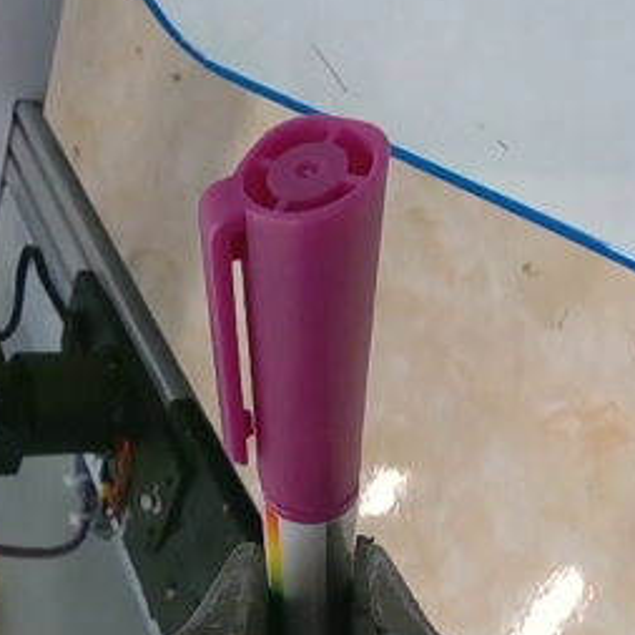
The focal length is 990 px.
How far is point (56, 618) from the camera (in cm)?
73.9
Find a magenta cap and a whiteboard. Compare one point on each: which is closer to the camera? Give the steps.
Magenta cap: at (297, 214), depth ≈ 7.4 cm
Whiteboard: at (591, 64), depth ≈ 20.7 cm
Compare the depths: 7.4 < 20.7
Answer: magenta cap
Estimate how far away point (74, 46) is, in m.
0.668
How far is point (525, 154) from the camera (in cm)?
24.4
